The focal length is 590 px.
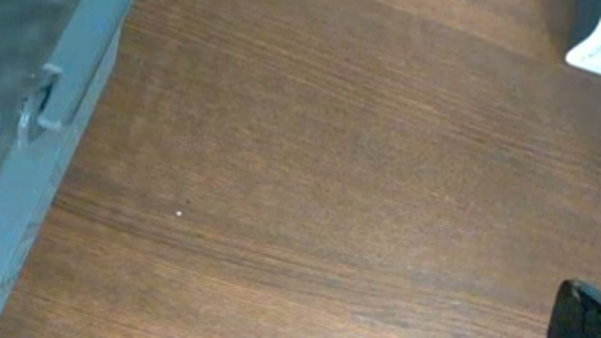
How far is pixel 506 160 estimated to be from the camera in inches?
21.71

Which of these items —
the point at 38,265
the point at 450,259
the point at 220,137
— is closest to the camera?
the point at 38,265

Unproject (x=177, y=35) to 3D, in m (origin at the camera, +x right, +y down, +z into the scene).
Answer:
(-0.107, -0.116, 0.492)

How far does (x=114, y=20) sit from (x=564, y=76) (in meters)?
0.498

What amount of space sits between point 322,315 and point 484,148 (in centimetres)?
21.2

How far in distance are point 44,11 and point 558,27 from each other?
0.485m

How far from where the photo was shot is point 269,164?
0.498 meters

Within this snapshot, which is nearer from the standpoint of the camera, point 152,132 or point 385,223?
point 152,132

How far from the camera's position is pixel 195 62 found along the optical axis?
1.619 ft

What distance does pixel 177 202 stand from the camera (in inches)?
18.74

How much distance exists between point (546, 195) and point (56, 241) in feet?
1.410

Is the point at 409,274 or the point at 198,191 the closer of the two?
the point at 198,191

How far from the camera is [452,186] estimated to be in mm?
535

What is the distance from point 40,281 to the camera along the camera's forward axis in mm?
445

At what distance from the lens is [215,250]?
0.479 meters

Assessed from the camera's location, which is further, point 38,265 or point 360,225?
point 360,225

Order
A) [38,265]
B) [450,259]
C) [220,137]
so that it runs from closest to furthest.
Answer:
[38,265] < [220,137] < [450,259]

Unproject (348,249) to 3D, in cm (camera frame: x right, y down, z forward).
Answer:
(3.9, 6.6, 50.5)

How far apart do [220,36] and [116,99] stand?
0.345 ft

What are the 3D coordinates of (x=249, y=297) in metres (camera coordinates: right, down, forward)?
(-0.042, 0.102, 0.481)

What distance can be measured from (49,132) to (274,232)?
0.312m

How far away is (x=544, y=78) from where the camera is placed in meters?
0.573

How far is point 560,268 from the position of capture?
550 mm
